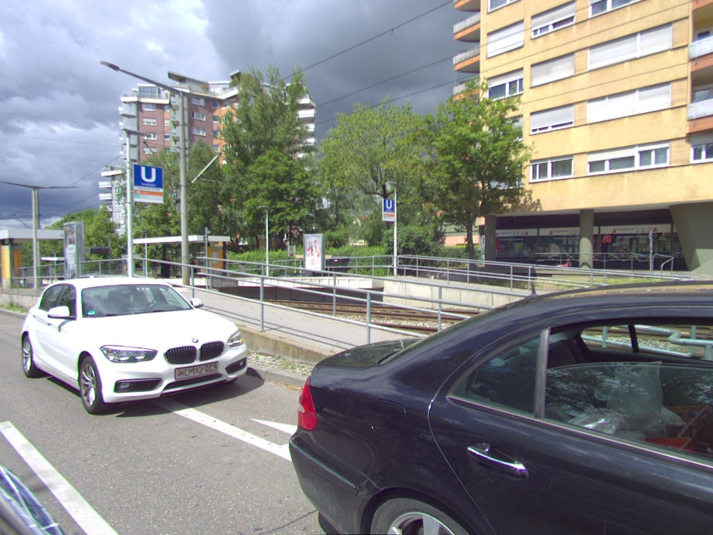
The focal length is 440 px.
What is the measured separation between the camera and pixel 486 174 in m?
24.0

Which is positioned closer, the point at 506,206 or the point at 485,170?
the point at 485,170

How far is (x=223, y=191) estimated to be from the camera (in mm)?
51036

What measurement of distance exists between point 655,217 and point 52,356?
95.6 ft

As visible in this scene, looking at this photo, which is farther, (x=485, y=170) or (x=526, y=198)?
(x=526, y=198)

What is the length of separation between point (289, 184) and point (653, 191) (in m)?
38.0

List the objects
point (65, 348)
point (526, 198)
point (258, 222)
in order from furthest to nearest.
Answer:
point (258, 222)
point (526, 198)
point (65, 348)

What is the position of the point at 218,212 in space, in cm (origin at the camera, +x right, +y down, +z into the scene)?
(-1806, -696, 5856)

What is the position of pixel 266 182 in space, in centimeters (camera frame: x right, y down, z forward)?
(-994, -911, 4933)

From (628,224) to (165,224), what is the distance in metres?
51.2

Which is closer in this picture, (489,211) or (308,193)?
(489,211)

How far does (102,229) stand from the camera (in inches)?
2791

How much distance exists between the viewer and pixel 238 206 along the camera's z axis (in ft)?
181

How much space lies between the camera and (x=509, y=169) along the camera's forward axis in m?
23.2

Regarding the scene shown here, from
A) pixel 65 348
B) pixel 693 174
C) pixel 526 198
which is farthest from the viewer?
pixel 526 198

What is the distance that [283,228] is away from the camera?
49701 mm

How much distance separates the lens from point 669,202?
21.9 metres

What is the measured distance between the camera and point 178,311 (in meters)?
5.88

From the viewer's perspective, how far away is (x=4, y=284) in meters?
22.5

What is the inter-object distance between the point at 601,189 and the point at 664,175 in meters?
2.86

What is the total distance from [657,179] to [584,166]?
3.61 m

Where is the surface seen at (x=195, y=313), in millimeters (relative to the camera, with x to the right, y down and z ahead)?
(-2109, 583, 5865)

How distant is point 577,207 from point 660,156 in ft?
14.5
